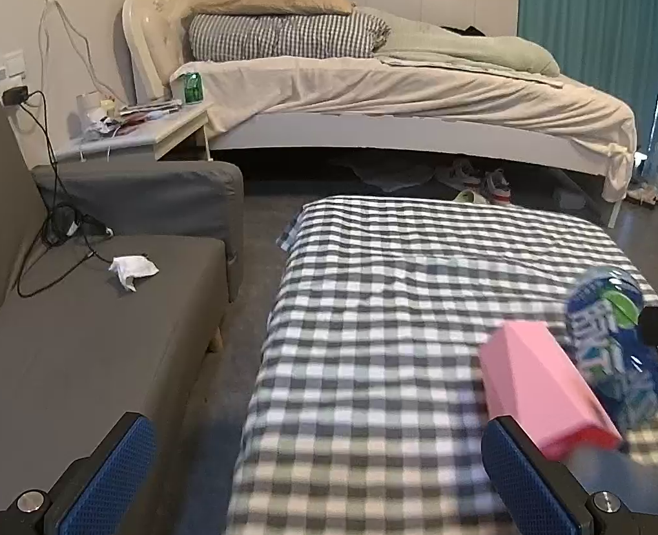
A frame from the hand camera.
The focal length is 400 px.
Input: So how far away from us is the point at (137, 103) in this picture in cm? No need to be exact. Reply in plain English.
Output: About 139 cm from the camera.
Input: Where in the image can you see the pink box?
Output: (545, 384)
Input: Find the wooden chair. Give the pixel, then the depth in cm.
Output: I don't see a wooden chair.
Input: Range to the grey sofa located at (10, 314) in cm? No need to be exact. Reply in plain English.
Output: Somewhere near 58 cm.
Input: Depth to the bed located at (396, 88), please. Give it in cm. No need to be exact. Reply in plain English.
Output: Depth: 135 cm.
